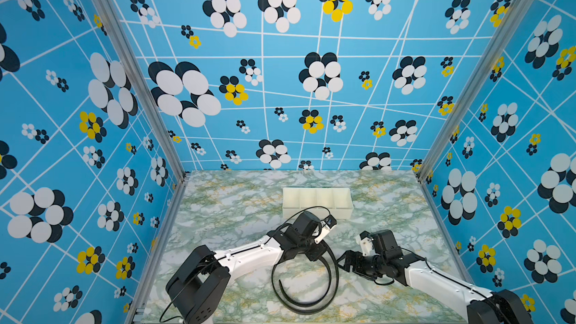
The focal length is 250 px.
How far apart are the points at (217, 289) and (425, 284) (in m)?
0.455
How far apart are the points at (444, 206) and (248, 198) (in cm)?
87.3
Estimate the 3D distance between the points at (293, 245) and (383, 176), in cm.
75.7
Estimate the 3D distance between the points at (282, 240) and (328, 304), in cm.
34.1
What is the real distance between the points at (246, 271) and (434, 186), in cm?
102.0
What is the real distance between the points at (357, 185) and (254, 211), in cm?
49.7
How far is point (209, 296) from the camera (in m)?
0.451
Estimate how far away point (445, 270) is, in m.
0.916
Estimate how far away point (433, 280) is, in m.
0.549
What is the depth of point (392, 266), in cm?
65.4
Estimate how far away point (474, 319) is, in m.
0.437
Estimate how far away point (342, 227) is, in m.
1.041
